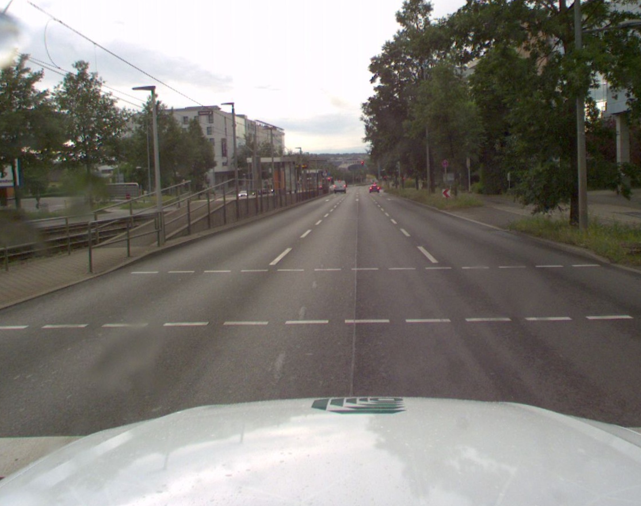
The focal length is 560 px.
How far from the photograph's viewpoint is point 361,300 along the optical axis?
25.5 feet

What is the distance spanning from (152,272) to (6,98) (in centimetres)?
3718

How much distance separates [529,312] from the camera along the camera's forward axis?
670cm

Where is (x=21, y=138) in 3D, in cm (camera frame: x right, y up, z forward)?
(-2158, 823, 4091)

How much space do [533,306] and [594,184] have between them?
421 inches

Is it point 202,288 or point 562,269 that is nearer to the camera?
point 202,288

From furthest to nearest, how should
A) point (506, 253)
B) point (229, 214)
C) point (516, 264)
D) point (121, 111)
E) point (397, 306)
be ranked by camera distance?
point (121, 111), point (229, 214), point (506, 253), point (516, 264), point (397, 306)

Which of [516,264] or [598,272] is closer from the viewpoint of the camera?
[598,272]

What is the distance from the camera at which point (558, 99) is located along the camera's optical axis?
16.7m

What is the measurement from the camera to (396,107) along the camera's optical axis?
147ft

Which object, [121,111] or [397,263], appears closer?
[397,263]

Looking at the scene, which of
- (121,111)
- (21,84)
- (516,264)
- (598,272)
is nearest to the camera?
(598,272)

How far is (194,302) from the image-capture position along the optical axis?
25.9ft

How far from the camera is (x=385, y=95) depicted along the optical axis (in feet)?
143

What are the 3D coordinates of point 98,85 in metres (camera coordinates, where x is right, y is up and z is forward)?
(-21.05, 15.78, 52.75)

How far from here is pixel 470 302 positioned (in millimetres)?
7358

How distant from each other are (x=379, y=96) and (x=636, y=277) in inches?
1646

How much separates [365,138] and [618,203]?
47.1 metres

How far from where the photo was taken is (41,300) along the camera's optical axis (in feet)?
27.5

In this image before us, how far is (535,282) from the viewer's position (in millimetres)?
8679

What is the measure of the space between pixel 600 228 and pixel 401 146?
118 feet

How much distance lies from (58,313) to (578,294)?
22.8 ft

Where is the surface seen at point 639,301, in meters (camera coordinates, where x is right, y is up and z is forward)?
(4.15, -0.61, 7.14)
